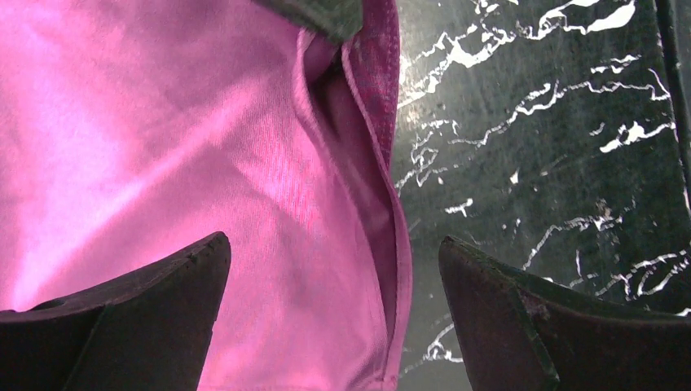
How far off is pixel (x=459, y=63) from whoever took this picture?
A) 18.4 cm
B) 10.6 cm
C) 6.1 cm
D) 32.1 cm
A) 18.4 cm
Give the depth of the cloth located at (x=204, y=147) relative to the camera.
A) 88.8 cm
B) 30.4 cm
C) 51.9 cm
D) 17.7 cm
D) 17.7 cm
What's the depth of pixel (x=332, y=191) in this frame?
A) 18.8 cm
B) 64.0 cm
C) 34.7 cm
A) 18.8 cm
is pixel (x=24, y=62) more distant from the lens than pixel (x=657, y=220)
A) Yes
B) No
B) No
